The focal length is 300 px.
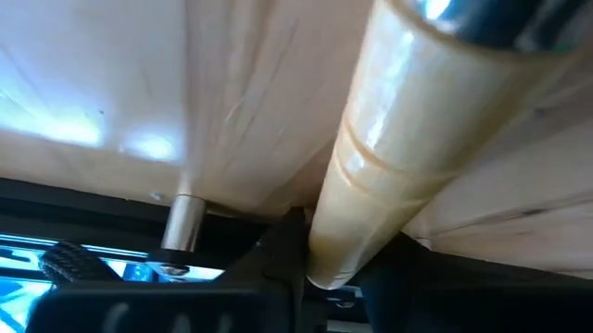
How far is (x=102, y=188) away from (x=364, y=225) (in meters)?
0.095

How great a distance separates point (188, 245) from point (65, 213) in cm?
5.0

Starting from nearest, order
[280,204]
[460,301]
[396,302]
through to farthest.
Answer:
[460,301] → [396,302] → [280,204]

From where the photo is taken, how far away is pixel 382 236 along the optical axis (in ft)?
0.207

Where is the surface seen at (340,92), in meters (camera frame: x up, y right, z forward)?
(0.012, 0.007, 0.047)

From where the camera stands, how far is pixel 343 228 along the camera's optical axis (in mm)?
65

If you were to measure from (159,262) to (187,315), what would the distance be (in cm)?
7.4

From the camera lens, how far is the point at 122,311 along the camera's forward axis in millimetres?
35

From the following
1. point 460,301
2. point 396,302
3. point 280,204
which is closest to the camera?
point 460,301

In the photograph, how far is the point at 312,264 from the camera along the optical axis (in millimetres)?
88

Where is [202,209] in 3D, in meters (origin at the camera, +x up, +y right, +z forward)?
(-0.014, -0.034, 0.105)

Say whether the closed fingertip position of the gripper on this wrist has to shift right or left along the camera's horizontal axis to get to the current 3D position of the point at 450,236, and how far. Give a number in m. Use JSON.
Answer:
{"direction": "right", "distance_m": 0.054}

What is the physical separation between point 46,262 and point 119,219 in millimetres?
26

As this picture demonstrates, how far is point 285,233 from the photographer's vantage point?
0.080 meters

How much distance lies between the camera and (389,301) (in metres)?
0.067

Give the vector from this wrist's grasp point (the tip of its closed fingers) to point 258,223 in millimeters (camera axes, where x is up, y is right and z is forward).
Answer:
(-3, -26, 11)

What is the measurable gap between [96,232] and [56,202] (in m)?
0.018

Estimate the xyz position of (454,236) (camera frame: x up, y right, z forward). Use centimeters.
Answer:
(-2.8, 6.5, 12.5)

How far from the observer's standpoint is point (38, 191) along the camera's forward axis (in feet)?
0.355

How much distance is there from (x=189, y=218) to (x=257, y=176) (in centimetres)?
3.8

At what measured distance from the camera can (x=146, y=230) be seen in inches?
4.60

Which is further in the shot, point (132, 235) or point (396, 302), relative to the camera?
point (132, 235)

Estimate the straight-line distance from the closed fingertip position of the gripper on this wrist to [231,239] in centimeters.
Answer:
3.7

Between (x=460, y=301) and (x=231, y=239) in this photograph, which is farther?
(x=231, y=239)

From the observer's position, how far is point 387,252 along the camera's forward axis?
0.070 meters

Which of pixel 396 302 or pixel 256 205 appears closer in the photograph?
pixel 396 302
